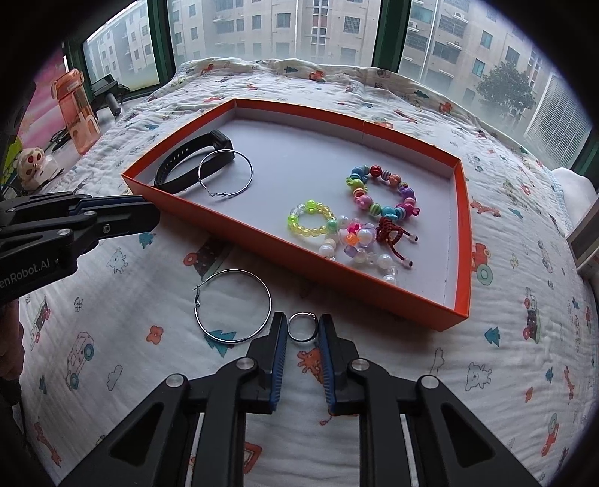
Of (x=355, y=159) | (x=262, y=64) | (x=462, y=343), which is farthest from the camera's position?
(x=262, y=64)

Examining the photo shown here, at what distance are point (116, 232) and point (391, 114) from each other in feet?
1.259

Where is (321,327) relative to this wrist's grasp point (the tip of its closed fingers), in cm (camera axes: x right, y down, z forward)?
(0.9, -0.2, -1.6)

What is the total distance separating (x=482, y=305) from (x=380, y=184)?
0.140 m

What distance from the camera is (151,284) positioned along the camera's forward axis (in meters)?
0.139

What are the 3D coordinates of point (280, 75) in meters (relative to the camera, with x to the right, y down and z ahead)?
(-0.043, -0.393, 0.377)

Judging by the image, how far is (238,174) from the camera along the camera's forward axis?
0.198 metres

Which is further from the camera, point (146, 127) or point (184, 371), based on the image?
point (146, 127)

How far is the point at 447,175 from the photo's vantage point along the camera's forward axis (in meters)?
0.208

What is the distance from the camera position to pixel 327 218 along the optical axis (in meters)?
0.168

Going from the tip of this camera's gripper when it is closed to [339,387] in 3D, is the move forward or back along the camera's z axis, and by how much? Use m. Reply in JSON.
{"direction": "back", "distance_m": 0.058}

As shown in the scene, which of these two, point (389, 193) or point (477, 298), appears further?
point (389, 193)

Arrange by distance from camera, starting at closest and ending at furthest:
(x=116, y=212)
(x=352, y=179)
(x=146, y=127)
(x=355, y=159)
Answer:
(x=116, y=212)
(x=352, y=179)
(x=355, y=159)
(x=146, y=127)

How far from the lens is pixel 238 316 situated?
13.2 cm

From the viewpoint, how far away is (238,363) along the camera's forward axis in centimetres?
7.7

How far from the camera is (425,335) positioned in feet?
0.417

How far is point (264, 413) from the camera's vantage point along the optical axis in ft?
0.221

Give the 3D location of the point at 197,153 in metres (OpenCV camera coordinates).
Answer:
(-0.117, -0.120, 0.223)

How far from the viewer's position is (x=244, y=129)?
0.250 meters

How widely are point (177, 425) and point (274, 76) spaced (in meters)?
0.547

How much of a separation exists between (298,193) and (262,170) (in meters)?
0.048

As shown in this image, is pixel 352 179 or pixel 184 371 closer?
pixel 184 371

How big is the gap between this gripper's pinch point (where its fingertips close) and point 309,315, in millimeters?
7

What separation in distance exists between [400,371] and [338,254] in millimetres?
85

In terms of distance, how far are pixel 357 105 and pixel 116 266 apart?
0.386 metres

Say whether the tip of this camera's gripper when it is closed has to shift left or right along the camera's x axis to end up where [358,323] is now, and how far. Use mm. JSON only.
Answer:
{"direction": "right", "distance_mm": 33}

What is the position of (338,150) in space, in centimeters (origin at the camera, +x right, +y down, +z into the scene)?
(4.1, -11.6, 22.5)
